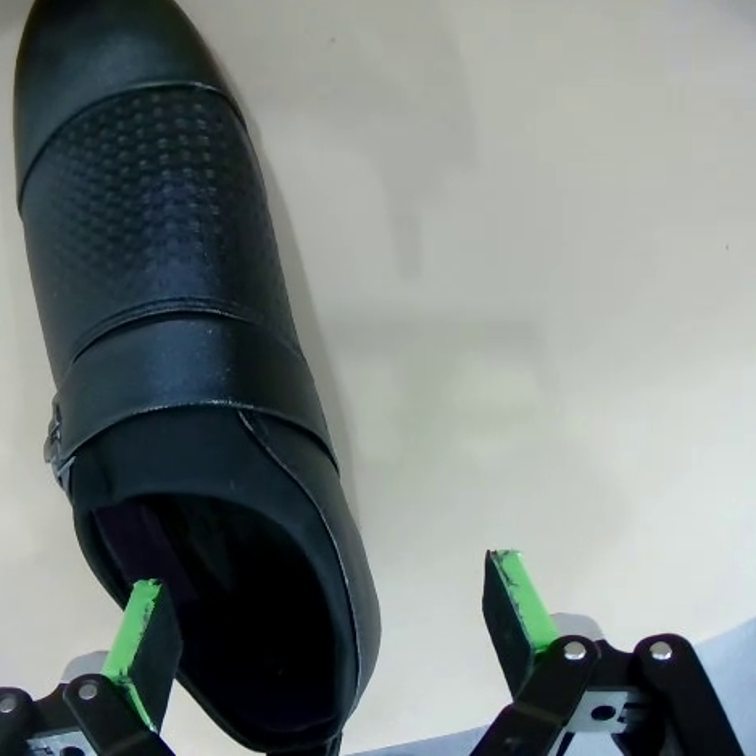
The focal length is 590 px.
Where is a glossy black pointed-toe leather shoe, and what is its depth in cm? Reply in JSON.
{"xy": [192, 456], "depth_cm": 12.1}
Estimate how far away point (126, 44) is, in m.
0.150
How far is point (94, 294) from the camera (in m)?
0.143
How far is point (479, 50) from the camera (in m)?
0.186
